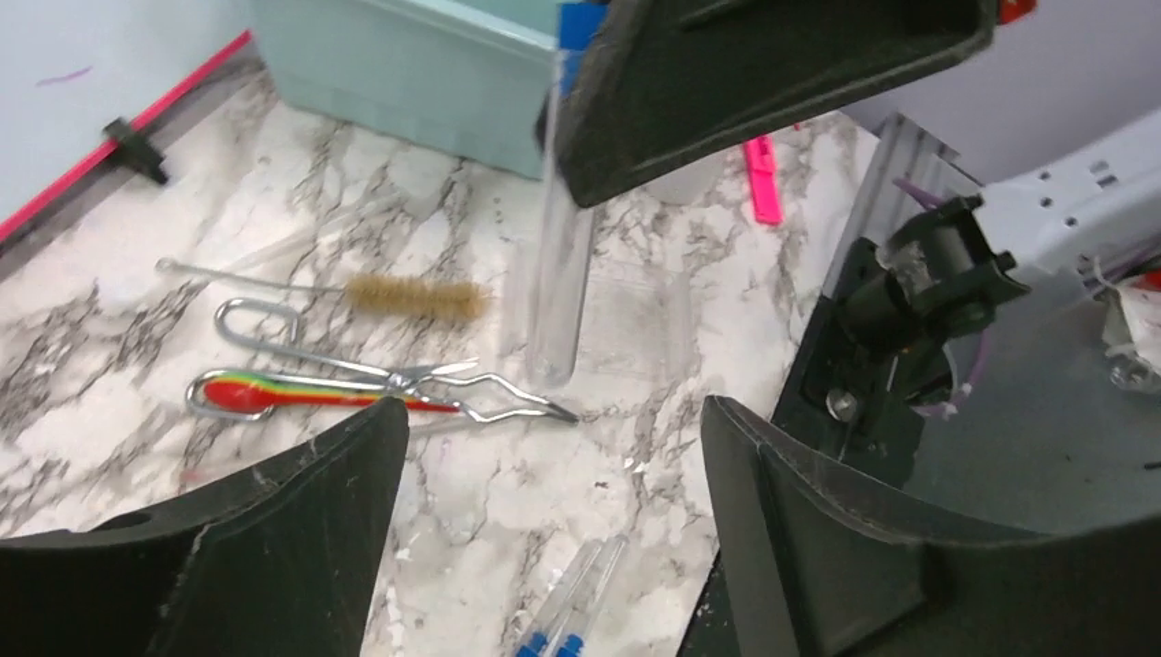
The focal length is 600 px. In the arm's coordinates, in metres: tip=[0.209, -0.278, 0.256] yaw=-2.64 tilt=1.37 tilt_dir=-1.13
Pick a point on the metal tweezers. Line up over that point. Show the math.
Metal tweezers: at (397, 382)
Where the gripper would land: (454, 548)
Gap right in the picture ≈ -0.047 m
Gap up in the picture ≈ 0.098 m
Picture right, in the arm's axes = (cos(yaw), sin(yaw)) = (cos(-2.64), sin(-2.64)) = (-0.877, -0.481)
Picture up, in the arm's axes = (-sin(yaw), cos(yaw)) = (0.481, -0.877)
Move = gap right * picture right + gap up * picture up = -0.047 * (-0.877, -0.481) + 0.098 * (0.481, -0.877) = (0.088, -0.063) m
Target = tip + move = (0.209, -0.278) + (0.088, -0.063) = (0.297, -0.341) m
Distance to move = sqrt(0.088^2 + (-0.063)^2) = 0.108 m
Lined up already (within 0.02 m)? 0.108 >= 0.02, so no
